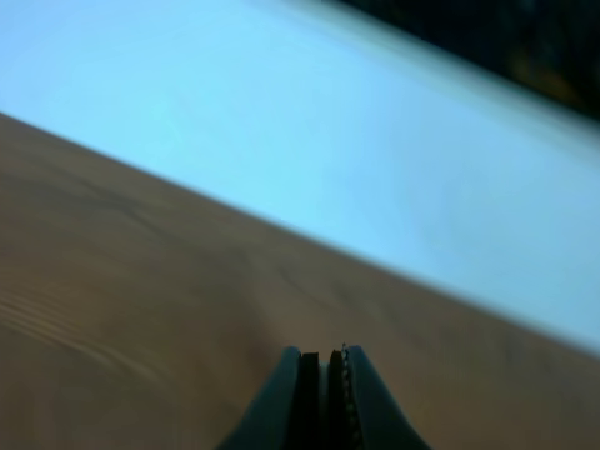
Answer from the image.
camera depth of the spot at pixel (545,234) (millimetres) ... 654
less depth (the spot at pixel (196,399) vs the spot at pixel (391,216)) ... spot at pixel (196,399)
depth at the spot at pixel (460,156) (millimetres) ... 598
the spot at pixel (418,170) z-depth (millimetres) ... 626
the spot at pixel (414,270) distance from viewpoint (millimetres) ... 758
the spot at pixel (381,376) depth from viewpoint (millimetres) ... 610
